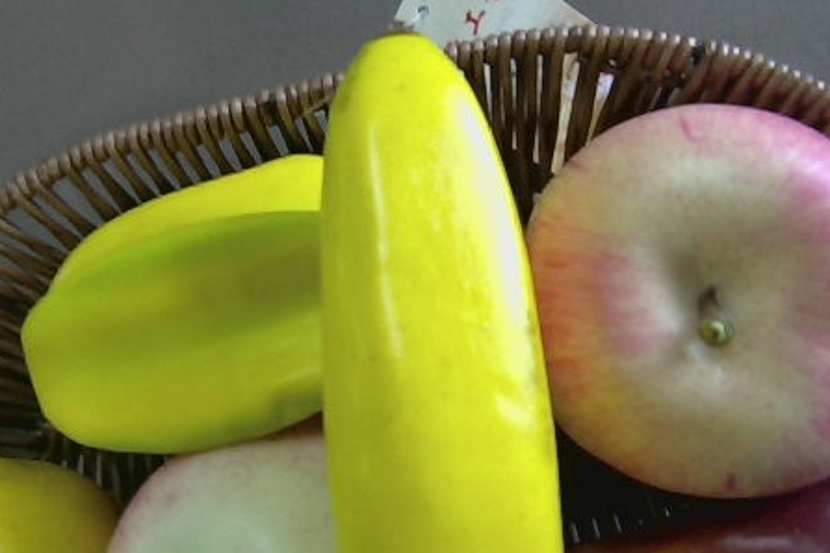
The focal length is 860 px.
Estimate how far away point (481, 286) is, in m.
0.123
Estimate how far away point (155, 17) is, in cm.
27.6
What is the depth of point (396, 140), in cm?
12.8
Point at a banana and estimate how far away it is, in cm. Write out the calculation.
Location: (437, 401)
Edge pixels: (324, 370), (540, 352)
Size in the image = √((540 - 324)² + (370 - 352)²) = 217 px
Physical size ≈ 3.2 cm
Distance = focal length · physical size / size in the image = 860 · 3.2 / 217 = 12.7 cm
